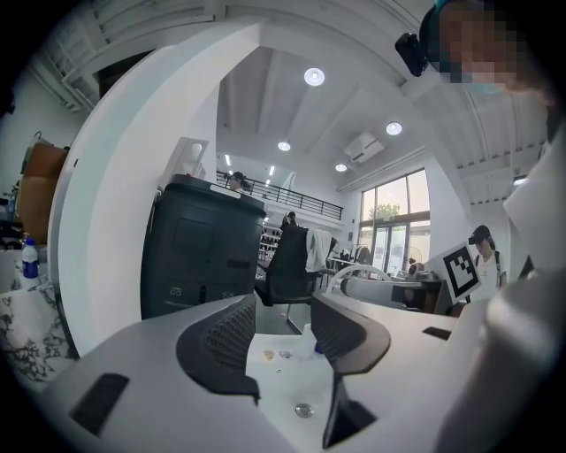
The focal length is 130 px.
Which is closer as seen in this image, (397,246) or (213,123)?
(213,123)

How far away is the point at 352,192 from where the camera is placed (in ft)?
20.756

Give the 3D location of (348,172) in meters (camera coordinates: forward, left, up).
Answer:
(6.116, -3.368, 2.874)

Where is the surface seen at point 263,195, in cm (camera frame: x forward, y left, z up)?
(600.8, 87.0, 153.2)

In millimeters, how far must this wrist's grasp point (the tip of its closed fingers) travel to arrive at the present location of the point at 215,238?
529

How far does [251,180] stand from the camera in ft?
19.585

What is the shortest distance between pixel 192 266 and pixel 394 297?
63.1cm

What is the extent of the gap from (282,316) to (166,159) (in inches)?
68.65

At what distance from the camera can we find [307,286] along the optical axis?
1.002m

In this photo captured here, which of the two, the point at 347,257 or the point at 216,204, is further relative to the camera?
the point at 347,257

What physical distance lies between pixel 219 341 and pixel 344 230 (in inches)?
277.88

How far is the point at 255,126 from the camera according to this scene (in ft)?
15.279

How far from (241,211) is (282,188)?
5.855 meters

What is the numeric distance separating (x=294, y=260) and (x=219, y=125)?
6.582 meters

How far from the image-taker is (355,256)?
5031 mm

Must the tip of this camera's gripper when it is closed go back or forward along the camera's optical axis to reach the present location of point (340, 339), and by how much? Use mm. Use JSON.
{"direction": "back", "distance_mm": 42}

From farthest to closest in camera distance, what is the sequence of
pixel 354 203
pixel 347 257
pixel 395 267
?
pixel 354 203 > pixel 347 257 > pixel 395 267

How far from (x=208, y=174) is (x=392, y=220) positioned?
6174 mm

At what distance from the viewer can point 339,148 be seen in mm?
4890

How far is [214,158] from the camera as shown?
9.203 ft

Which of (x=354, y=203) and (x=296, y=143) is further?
(x=354, y=203)

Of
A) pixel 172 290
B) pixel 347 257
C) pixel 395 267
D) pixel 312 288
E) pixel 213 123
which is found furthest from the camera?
pixel 347 257

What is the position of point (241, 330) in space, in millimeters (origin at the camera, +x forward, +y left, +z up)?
(88, 32, -81)

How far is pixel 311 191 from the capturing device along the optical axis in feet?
20.633

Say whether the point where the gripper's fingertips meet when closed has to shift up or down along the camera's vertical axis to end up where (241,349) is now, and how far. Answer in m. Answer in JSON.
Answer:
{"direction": "down", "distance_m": 0.046}

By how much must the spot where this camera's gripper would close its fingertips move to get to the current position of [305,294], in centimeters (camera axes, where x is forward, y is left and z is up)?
(88.5, -17.3, -47.4)

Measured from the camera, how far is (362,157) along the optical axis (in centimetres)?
467.9
